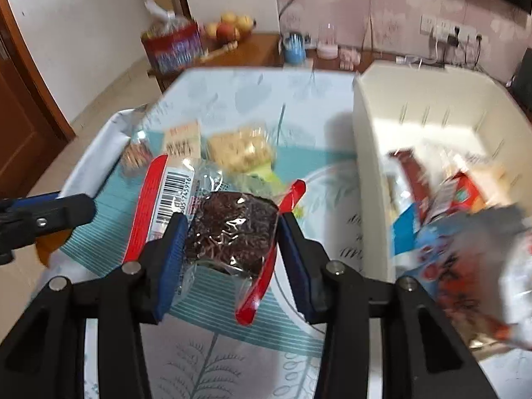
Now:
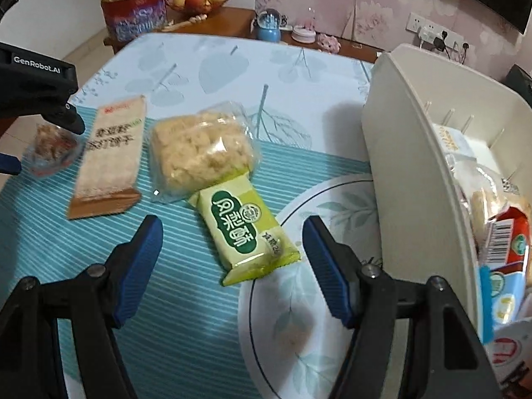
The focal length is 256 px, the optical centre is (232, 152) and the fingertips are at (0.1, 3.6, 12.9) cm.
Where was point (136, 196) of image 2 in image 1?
[199, 184]
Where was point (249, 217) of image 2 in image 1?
[271, 190]
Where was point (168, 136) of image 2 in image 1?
[218, 145]
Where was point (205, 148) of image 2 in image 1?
[242, 151]
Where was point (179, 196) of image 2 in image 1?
[227, 181]
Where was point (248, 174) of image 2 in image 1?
[270, 164]
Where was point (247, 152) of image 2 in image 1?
[269, 151]
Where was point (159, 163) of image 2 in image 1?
[213, 162]
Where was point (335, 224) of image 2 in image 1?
[329, 194]
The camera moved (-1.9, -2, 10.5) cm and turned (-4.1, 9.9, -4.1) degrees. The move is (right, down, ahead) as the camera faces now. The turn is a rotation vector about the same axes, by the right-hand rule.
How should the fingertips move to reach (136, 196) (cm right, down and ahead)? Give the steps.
In image 1: (199, 184)
Lens distortion: small
Without the rotation = (199, 184) rotated by (4.1, -9.9, 4.1) degrees = (151, 162)
Parallax in y = 162 − 196 = -34 px
Pixels from centre = 162 − 152 = 10 px
Depth = (focal length × move down − pixels from centre × move ahead) ÷ parallax = (256 × (-2) − 10 × 10.5) ÷ (-34) = (-512 − 105) ÷ (-34) = -617 ÷ (-34) = 18.1 cm
Right of the camera ≈ -7.3 cm
Down from the camera ≈ 3.4 cm
From the fingertips = (right, down, depth) − fingertips = (-7.3, 3.4, 18.1) − (0.1, 3.6, 12.9) = (-7.4, -0.2, 5.2) cm
Would the fingertips close on that exact spot? no
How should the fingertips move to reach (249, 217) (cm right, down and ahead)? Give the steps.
In image 1: (271, 190)
Lens distortion: small
Without the rotation = (271, 190) rotated by (4.1, -9.9, 4.1) degrees = (224, 172)
Parallax in y = 172 − 217 = -45 px
Pixels from centre = 172 − 152 = 20 px
Depth = (focal length × move down − pixels from centre × move ahead) ÷ parallax = (256 × (-2) − 20 × 10.5) ÷ (-45) = (-512 − 210) ÷ (-45) = -722 ÷ (-45) = 16.0 cm
Right of the camera = (x − centre x) × depth ÷ focal length = (249 − 232) × 16.0 ÷ 256 = 1.1 cm
Down from the camera = (y − centre y) × depth ÷ focal length = (217 − 152) × 16.0 ÷ 256 = 4.1 cm
From the fingertips = (right, down, depth) − fingertips = (1.1, 4.1, 16.0) − (0.1, 3.6, 12.9) = (1.0, 0.5, 3.1) cm
Would the fingertips close on that exact spot? no
